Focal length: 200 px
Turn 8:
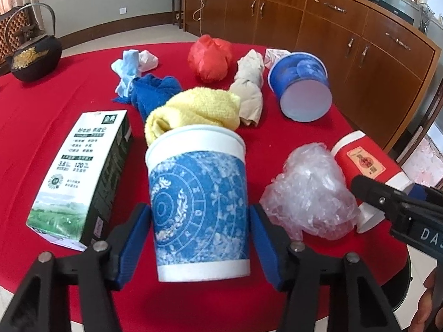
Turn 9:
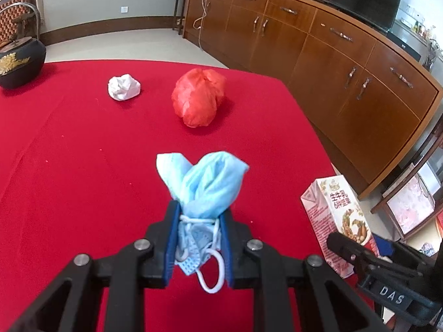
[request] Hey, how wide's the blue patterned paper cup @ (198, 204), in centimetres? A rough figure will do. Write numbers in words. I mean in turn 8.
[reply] Five centimetres.
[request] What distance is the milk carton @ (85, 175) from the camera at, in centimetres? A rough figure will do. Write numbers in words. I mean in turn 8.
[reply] Thirteen centimetres.
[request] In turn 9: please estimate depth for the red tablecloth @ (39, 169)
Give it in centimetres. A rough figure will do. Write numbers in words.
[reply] Eighteen centimetres.
